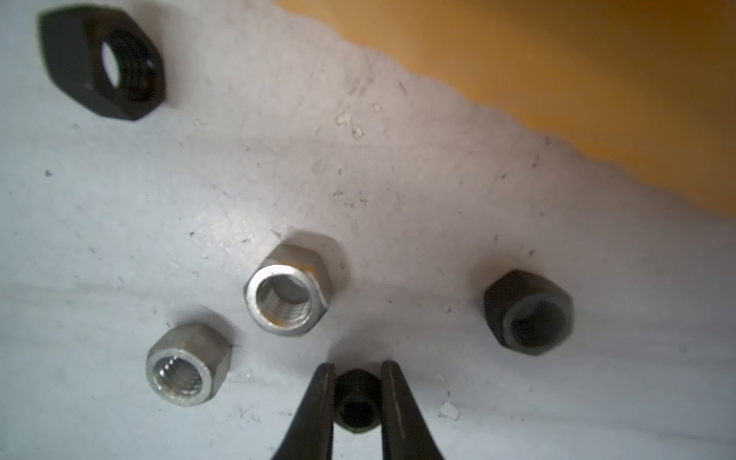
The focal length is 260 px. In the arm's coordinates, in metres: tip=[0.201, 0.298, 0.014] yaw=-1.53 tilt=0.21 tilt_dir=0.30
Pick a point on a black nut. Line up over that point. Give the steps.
Black nut: at (522, 302)
Going straight down, the gripper lands at: (360, 377)
Error right in the image ≈ 0.046 m
Error up in the image ≈ 0.037 m
Image right, in the arm's axes = (cos(yaw), sin(yaw)) = (cos(-1.53), sin(-1.53)) = (0.041, -0.999)
Image up, in the arm's axes = (-sin(yaw), cos(yaw)) = (0.999, 0.041)
Move = error right × image right + error up × image up = 0.046 × (0.041, -0.999) + 0.037 × (0.999, 0.041) = (0.039, -0.044) m
New position = tip + move = (0.201, 0.298) + (0.039, -0.044) = (0.240, 0.254) m
Distance to move = √(0.039² + (-0.044)²) = 0.059 m
Lined up before moving (within 0.02 m)? 0.059 ≥ 0.02, so no
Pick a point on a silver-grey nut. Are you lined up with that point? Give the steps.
Silver-grey nut: at (187, 363)
Going straight down, the gripper lands at: (360, 377)
Error right in the image ≈ -0.063 m
Error up in the image ≈ 0.007 m
Image right, in the arm's axes = (cos(yaw), sin(yaw)) = (cos(-1.53), sin(-1.53)) = (0.041, -0.999)
Image up, in the arm's axes = (-sin(yaw), cos(yaw)) = (0.999, 0.041)
Move = error right × image right + error up × image up = -0.063 × (0.041, -0.999) + 0.007 × (0.999, 0.041) = (0.004, 0.063) m
New position = tip + move = (0.201, 0.298) + (0.004, 0.063) = (0.205, 0.361) m
Distance to move = √(0.004² + 0.063²) = 0.063 m
Lined up (within 0.02 m)? 0.063 ≥ 0.02, so no
